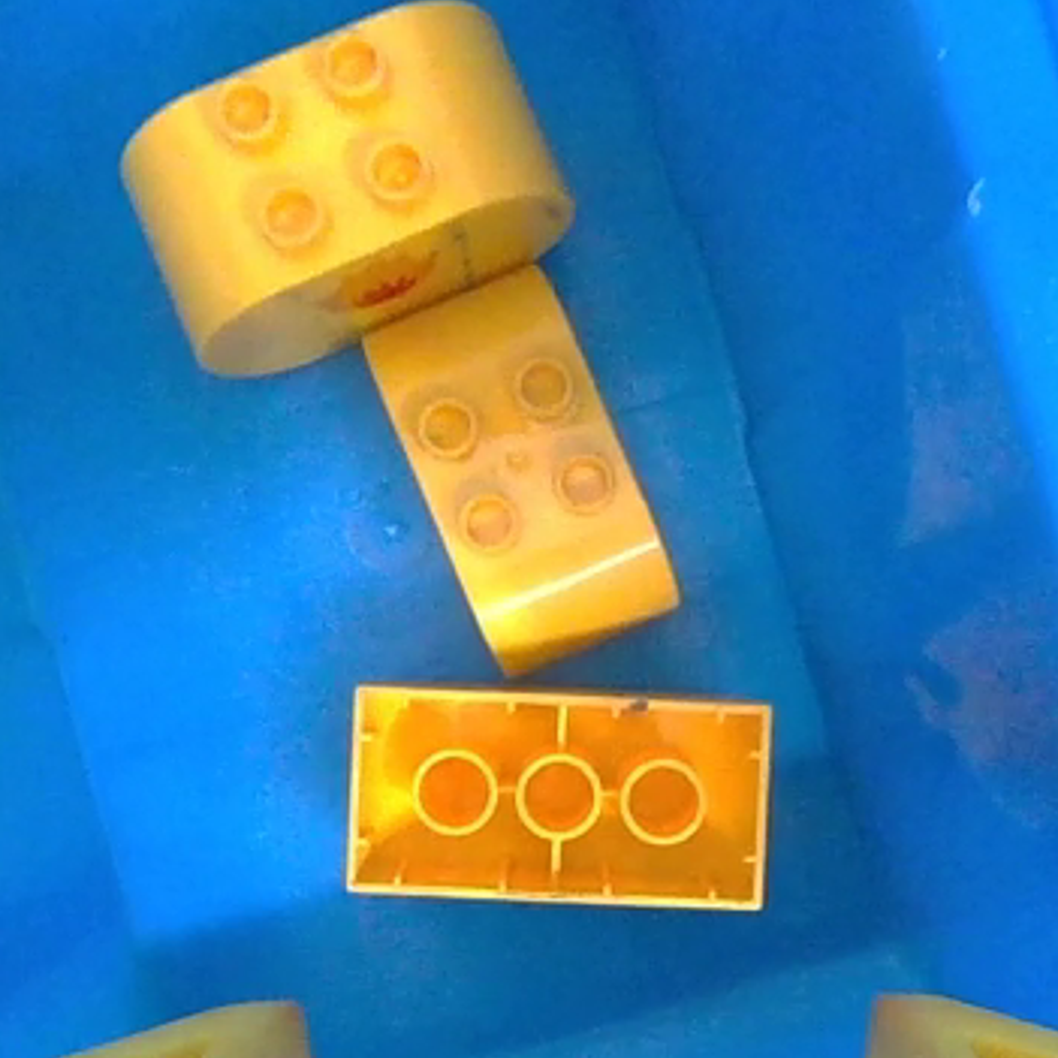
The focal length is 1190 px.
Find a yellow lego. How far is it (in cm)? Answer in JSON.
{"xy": [486, 794], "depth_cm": 18.0}
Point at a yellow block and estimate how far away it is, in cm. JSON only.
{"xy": [360, 176], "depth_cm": 16.7}
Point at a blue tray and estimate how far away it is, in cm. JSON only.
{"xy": [1017, 378], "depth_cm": 9.6}
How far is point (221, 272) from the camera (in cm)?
17.0
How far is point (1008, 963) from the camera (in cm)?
14.2
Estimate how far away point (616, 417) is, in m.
0.205
